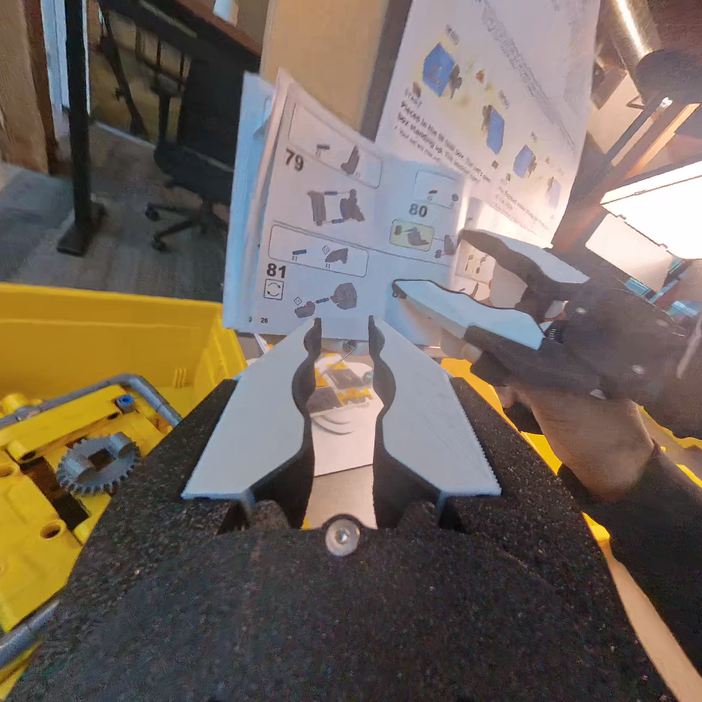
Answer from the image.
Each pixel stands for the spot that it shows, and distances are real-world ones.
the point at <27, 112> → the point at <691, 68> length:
3.26 m
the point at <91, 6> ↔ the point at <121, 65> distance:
0.36 m
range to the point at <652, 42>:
2.59 m
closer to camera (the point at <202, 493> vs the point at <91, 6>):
The point at <202, 493>
